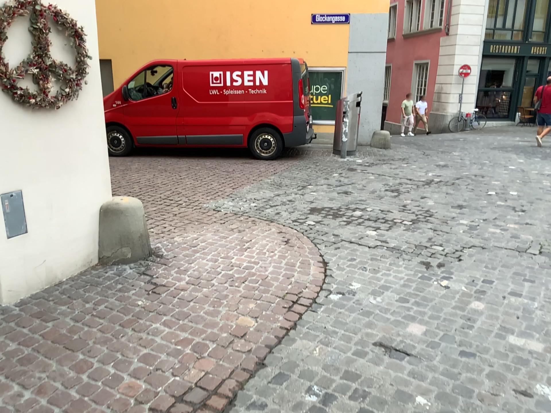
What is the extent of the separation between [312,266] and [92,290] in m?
1.67

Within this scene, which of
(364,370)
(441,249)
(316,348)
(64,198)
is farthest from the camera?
(441,249)

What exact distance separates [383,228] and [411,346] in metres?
2.23

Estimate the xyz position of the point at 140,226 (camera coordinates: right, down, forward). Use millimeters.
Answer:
(-1055, 154, 3674)

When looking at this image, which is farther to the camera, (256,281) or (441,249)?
(441,249)

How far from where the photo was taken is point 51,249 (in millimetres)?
3225

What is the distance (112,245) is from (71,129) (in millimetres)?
947

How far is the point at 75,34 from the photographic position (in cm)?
313

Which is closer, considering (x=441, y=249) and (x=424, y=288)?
(x=424, y=288)

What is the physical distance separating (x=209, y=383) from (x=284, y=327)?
2.20ft

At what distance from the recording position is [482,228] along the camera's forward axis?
4.66 meters

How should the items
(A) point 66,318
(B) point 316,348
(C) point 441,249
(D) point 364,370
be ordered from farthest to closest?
(C) point 441,249, (A) point 66,318, (B) point 316,348, (D) point 364,370

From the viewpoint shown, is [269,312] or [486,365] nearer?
[486,365]

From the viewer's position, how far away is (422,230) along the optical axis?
4.62 m

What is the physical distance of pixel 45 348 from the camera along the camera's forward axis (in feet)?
8.30

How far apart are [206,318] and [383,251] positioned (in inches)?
72.5

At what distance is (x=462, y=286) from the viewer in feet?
10.9

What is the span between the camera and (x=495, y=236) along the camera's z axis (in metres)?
4.40

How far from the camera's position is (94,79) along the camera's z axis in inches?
133

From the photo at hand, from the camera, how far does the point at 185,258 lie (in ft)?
12.4

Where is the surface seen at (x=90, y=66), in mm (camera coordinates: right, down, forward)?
(-1308, -1015, 3305)

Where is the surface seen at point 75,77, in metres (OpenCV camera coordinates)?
(-1.37, -0.91, 3.19)

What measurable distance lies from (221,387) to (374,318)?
3.65ft
